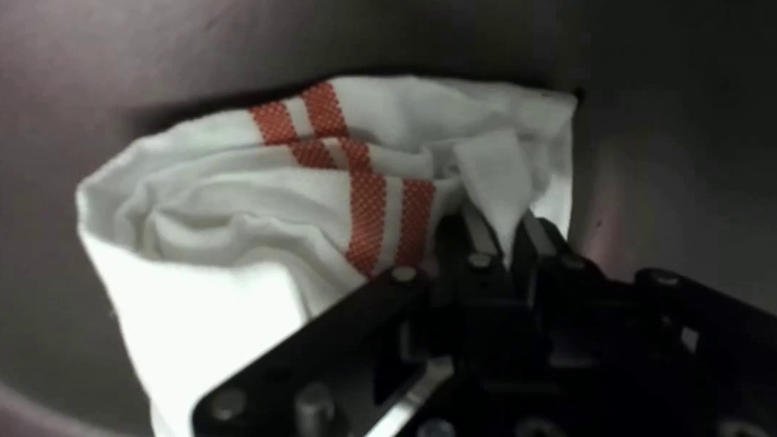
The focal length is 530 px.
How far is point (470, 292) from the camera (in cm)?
11.5
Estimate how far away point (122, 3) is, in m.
0.14
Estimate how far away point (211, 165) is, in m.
0.15
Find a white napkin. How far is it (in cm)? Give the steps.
Location: (261, 204)
Opposite edges: (116, 313), (527, 90)
Span in pixels = √((527 − 116)² + (313 − 90)²) = 468 px
Physical span ≈ 13.7 cm
Distance from the camera = focal length × physical span ÷ span in pixels = 530 × 13.7 ÷ 468 = 15.5 cm
